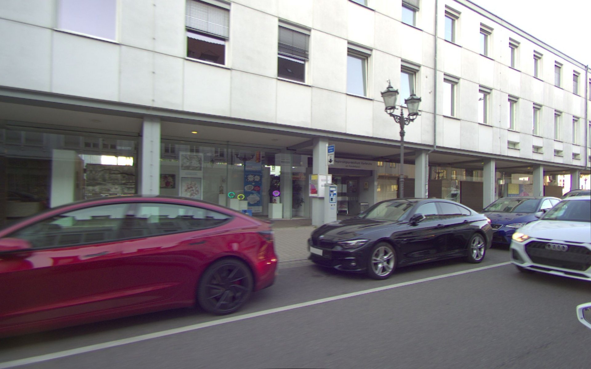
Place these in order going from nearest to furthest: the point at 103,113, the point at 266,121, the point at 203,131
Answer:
the point at 103,113, the point at 266,121, the point at 203,131

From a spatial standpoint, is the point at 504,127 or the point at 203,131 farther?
the point at 504,127

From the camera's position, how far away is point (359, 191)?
17.8 meters

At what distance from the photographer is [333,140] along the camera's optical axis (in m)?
13.5

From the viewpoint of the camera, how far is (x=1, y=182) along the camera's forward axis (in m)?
9.52

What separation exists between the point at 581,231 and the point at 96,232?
7.69m

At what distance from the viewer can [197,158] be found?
12.7 meters

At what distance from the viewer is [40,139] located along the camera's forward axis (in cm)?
1347

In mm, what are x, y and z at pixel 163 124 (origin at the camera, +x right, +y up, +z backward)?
(-4619, 2048, -10469)

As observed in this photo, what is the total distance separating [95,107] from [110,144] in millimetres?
7134

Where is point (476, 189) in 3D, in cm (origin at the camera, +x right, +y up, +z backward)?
(1335, -20, -2269)

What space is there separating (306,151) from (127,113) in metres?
9.22

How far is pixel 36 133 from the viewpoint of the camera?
1178 cm

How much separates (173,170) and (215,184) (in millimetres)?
2057

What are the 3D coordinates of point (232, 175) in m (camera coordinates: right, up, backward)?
(-3.34, 0.57, -15.52)

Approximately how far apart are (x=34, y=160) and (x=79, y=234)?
381 inches

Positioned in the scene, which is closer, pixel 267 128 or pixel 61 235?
pixel 61 235

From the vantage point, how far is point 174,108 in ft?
30.1

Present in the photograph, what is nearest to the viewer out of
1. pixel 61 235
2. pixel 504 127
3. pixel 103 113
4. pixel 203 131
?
pixel 61 235

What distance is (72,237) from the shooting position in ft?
13.9

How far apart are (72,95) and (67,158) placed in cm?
340

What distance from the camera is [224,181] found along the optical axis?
15.3 m

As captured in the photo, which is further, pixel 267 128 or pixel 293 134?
pixel 293 134
